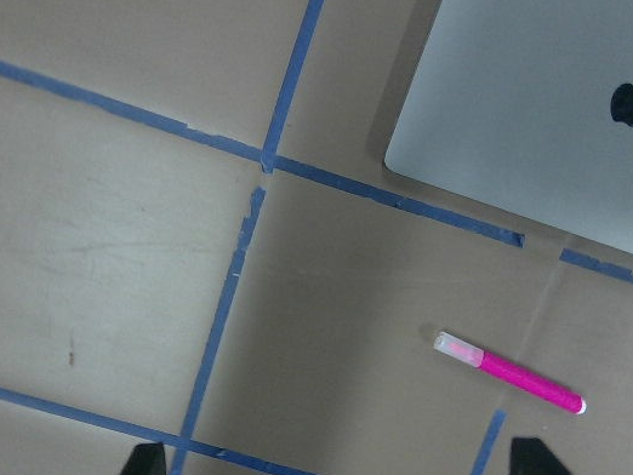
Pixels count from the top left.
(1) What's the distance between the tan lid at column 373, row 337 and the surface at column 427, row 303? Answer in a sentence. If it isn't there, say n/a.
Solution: n/a
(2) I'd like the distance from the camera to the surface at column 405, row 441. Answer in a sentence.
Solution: The distance between the lens and the surface at column 405, row 441 is 46.5 centimeters.
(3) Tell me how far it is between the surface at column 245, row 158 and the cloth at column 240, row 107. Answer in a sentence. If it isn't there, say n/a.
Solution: n/a
